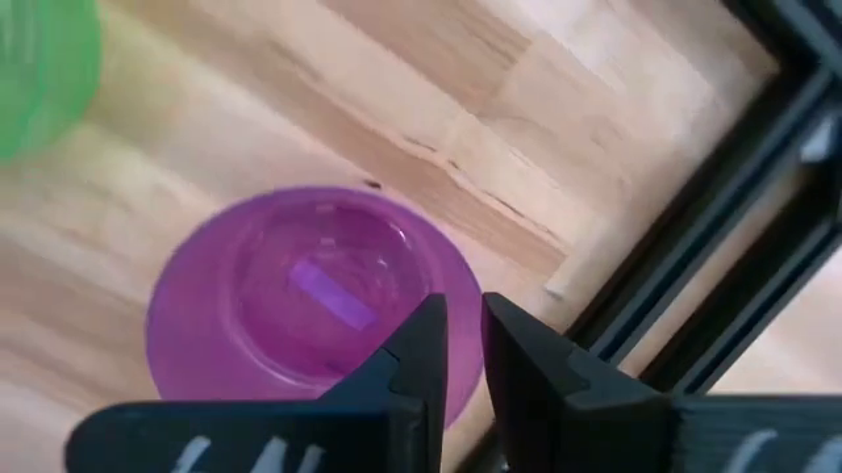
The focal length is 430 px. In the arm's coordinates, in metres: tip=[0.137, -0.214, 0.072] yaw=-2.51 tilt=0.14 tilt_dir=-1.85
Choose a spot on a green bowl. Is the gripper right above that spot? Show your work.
Green bowl: pixel (48, 26)
Where the gripper would land: (429, 223)
Error right in the image ≈ -0.139 m
Error up in the image ≈ 0.078 m
Image right, in the arm's axes = (cos(yaw), sin(yaw)) = (cos(-2.51), sin(-2.51)) = (-0.807, -0.590)
Image up, in the arm's axes = (-sin(yaw), cos(yaw)) = (0.590, -0.807)
Move = error right × image right + error up × image up = -0.139 × (-0.807, -0.590) + 0.078 × (0.590, -0.807) = (0.158, 0.019) m
Target = tip + move = (0.137, -0.214) + (0.158, 0.019) = (0.295, -0.195) m
Distance to move = √(0.158² + 0.019²) = 0.159 m
Lined up (within 0.02 m)? 0.159 ≥ 0.02, so no
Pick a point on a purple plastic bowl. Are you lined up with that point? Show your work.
Purple plastic bowl: pixel (305, 271)
Where the gripper would land: (429, 223)
Error right in the image ≈ -0.058 m
Error up in the image ≈ -0.021 m
Image right, in the arm's axes = (cos(yaw), sin(yaw)) = (cos(-2.51), sin(-2.51)) = (-0.807, -0.590)
Image up, in the arm's axes = (-sin(yaw), cos(yaw)) = (0.590, -0.807)
Move = error right × image right + error up × image up = -0.058 × (-0.807, -0.590) + (-0.021) × (0.590, -0.807) = (0.034, 0.051) m
Target = tip + move = (0.137, -0.214) + (0.034, 0.051) = (0.171, -0.163) m
Distance to move = √(0.034² + 0.051²) = 0.061 m
Lined up (within 0.02 m)? 0.061 ≥ 0.02, so no
